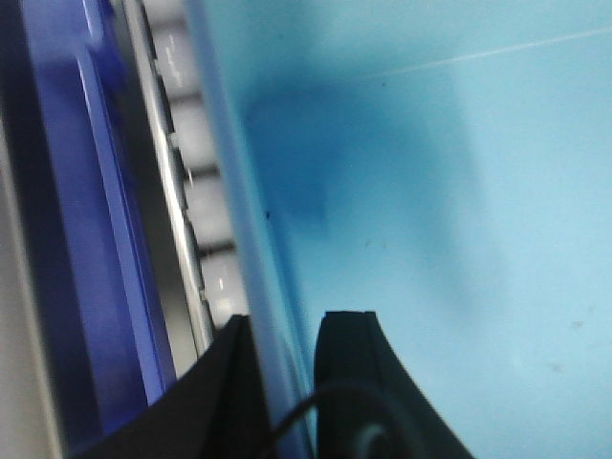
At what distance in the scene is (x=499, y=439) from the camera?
0.654 feet

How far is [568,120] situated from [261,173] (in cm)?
13.6

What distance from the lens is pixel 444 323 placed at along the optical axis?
0.198m

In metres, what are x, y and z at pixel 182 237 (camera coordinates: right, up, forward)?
(-0.054, -0.014, 0.226)

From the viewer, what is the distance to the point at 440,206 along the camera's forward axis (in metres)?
0.200

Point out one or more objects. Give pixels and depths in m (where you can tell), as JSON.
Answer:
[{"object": "dark blue bin", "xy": [77, 191]}, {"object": "roller track", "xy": [186, 143], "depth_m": 0.229}]

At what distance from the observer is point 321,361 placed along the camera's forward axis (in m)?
0.088

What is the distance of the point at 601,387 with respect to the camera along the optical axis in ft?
0.657

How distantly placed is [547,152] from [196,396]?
184mm

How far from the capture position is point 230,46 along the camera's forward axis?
0.537 feet

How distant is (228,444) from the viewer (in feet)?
0.239

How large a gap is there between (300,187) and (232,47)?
0.224 feet

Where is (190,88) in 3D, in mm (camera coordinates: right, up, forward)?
(-51, 59, 233)

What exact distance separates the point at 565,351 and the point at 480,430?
5.0cm

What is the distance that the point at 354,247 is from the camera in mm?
202
